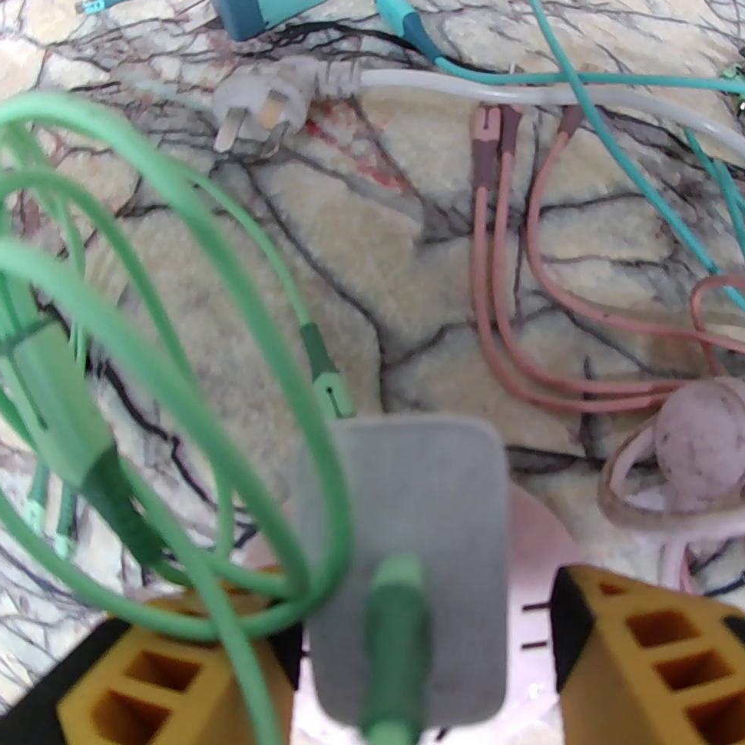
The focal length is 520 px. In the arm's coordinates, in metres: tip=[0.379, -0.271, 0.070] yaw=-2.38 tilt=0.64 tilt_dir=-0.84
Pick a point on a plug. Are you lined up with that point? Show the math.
Plug: pixel (401, 526)
Where the gripper would land if lowered vertically: (405, 574)
Error right in the image ≈ 0.000 m
Error up in the image ≈ 0.014 m
Image right, in the arm's axes = (cos(yaw), sin(yaw)) = (cos(-2.38), sin(-2.38)) = (-0.724, -0.690)
Image up, in the arm's axes = (-sin(yaw), cos(yaw)) = (0.690, -0.724)
Move = error right * image right + error up * image up = 0.000 * (-0.724, -0.690) + 0.014 * (0.690, -0.724) = (0.010, -0.010) m
Goal = tip + move = (0.379, -0.271) + (0.010, -0.010) = (0.389, -0.281) m
Length of the move = sqrt(0.010^2 + (-0.010)^2) = 0.014 m
Lined up (within 0.02 m)? 0.014 < 0.02, so yes
